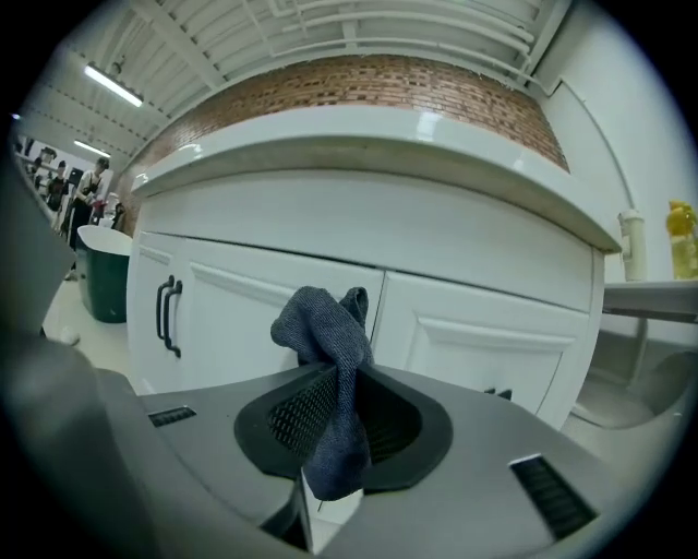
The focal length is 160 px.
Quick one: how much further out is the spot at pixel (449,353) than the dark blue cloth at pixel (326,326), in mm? 22 millimetres.
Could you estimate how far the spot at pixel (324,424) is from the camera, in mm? 83 millimetres.
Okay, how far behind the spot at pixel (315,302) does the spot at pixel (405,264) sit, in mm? 26 millimetres.
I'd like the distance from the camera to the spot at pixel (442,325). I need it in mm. 126 millimetres.
